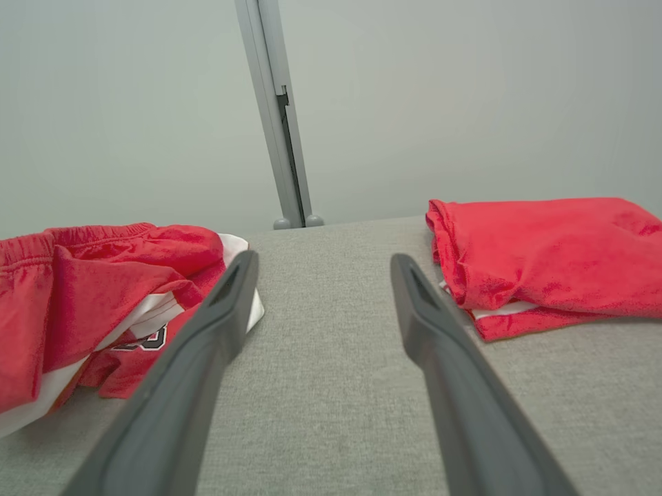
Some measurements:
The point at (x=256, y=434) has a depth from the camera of 19.2 cm.
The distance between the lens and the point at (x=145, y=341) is 22.7 cm.
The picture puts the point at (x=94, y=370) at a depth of 21.4 cm.
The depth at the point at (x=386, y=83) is 58.0 cm.
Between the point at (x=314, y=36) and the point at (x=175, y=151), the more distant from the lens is the point at (x=175, y=151).
